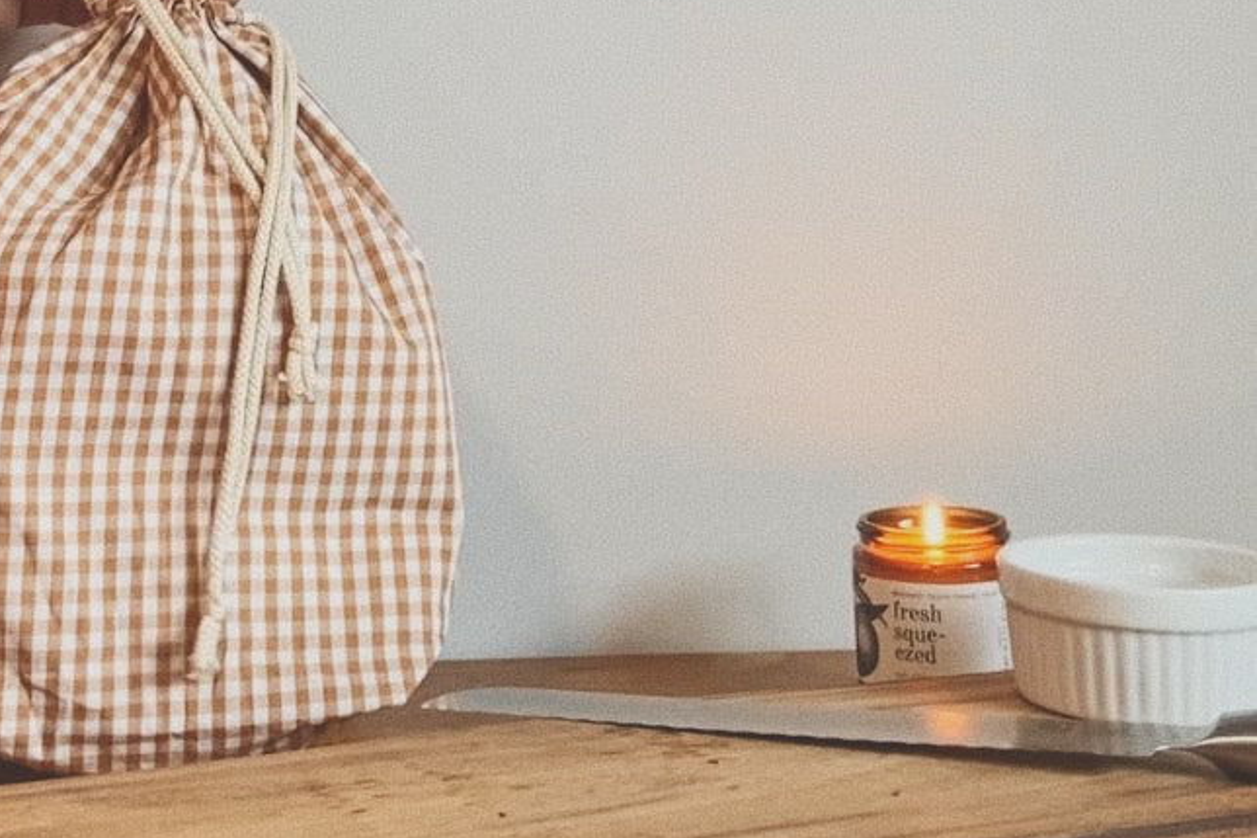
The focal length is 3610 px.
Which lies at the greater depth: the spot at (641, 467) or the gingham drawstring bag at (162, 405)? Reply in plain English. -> The more distant is the spot at (641, 467).
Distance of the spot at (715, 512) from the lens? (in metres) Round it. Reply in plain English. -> Estimated at 1.6 meters.
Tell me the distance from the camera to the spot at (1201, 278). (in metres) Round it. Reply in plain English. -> Roughly 1.7 meters.
